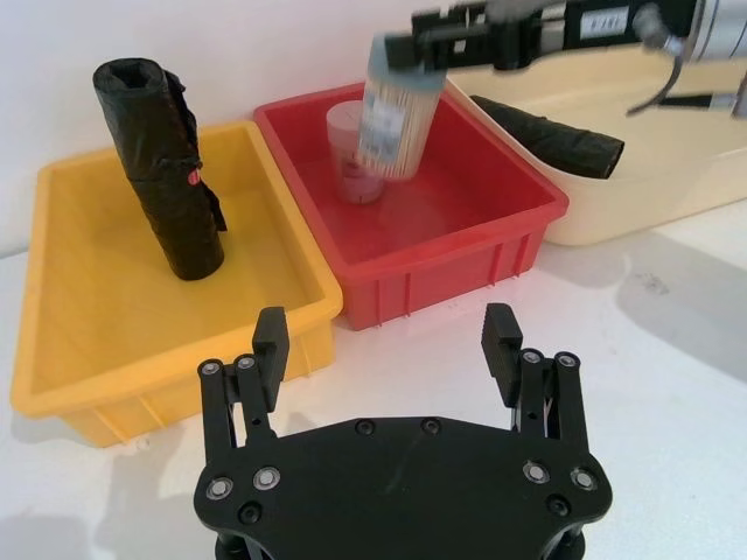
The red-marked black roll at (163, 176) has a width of 0.050 m.
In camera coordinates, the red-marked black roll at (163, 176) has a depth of 0.308 m.
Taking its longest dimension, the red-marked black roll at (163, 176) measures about 0.167 m.
